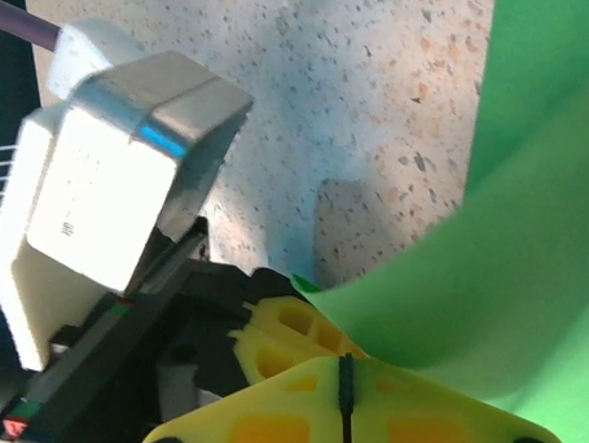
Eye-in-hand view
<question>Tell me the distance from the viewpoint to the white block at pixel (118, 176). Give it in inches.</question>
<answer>3.7 in.</answer>
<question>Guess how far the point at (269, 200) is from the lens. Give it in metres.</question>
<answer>0.201 m.</answer>
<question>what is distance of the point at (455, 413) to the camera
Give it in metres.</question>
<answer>0.068 m.</answer>
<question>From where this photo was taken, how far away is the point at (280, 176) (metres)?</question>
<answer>0.190 m.</answer>
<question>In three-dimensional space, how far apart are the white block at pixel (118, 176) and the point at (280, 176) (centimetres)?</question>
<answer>9.9 cm.</answer>
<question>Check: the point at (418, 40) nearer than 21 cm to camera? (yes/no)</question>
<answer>Yes.</answer>
